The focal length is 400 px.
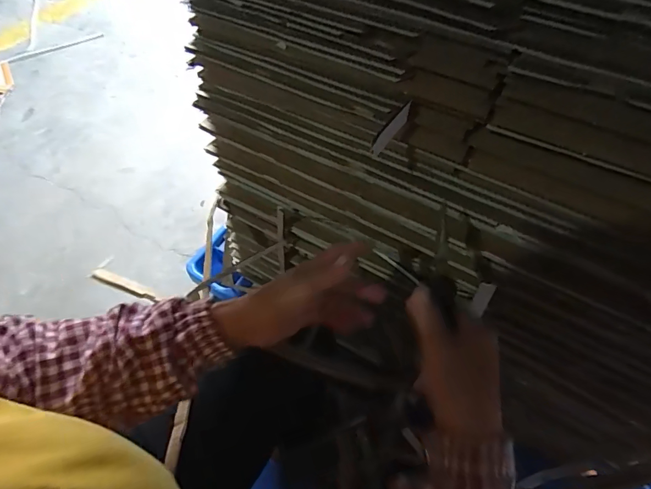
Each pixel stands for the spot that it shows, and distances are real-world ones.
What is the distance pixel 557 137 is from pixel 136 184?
1193 millimetres

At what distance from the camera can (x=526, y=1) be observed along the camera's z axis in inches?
10.76

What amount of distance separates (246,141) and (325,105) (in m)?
0.14

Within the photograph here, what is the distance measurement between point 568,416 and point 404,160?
1.494ft

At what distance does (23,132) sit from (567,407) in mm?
1660

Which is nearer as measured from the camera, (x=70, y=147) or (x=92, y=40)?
(x=70, y=147)

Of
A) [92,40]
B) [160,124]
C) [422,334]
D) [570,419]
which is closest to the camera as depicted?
[422,334]

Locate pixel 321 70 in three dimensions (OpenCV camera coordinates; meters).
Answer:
(-0.004, -0.176, 0.399)

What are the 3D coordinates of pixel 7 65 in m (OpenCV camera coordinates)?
(-1.210, -0.679, 1.505)

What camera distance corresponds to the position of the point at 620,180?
33.1 cm

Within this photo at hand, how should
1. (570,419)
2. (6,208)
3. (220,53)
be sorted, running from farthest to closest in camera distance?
(6,208)
(570,419)
(220,53)

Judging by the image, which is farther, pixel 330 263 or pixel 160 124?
pixel 160 124

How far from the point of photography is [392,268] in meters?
0.55

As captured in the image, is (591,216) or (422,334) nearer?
(422,334)

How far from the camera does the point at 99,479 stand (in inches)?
8.51

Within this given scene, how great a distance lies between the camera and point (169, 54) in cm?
155.5

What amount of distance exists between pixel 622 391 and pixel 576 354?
70 mm

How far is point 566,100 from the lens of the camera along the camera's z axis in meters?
0.31

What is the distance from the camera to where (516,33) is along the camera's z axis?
0.955ft

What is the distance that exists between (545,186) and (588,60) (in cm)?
11.2

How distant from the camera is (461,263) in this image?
47.0 cm

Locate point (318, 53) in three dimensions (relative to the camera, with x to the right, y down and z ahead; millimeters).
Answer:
(-7, -185, 385)

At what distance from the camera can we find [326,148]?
45.9 cm
